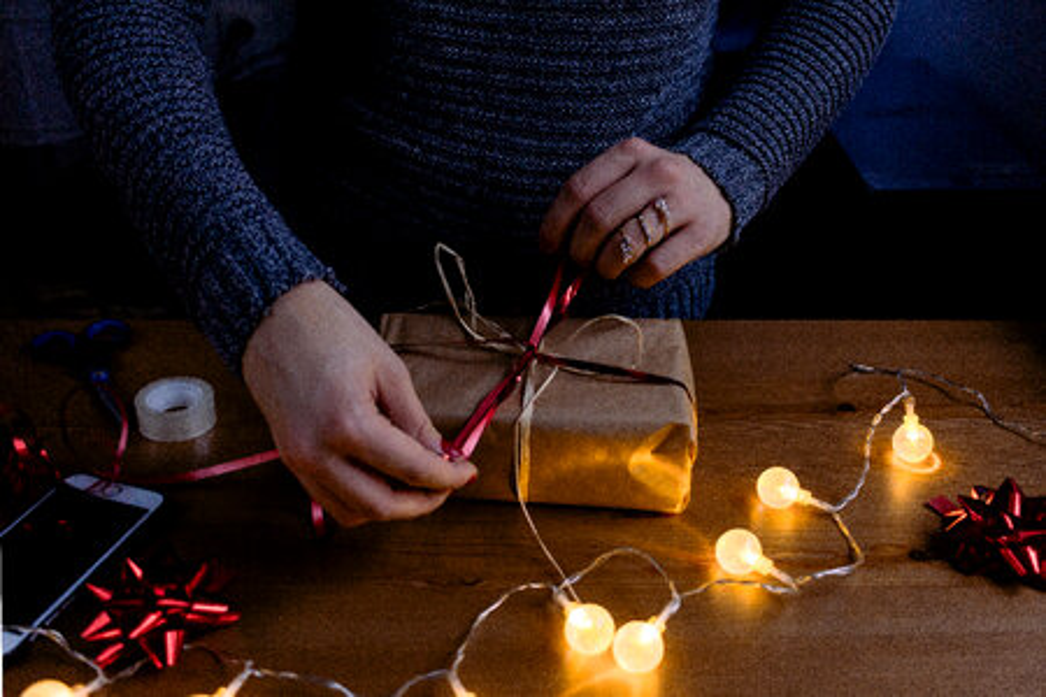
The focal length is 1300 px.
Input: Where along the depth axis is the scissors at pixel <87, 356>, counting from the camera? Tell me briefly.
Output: 96.9 cm.
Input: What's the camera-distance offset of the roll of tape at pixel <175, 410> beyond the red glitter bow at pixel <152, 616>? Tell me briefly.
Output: The roll of tape at pixel <175, 410> is 15.7 cm farther back.
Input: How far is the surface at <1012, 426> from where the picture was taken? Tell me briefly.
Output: Its depth is about 92.4 cm.
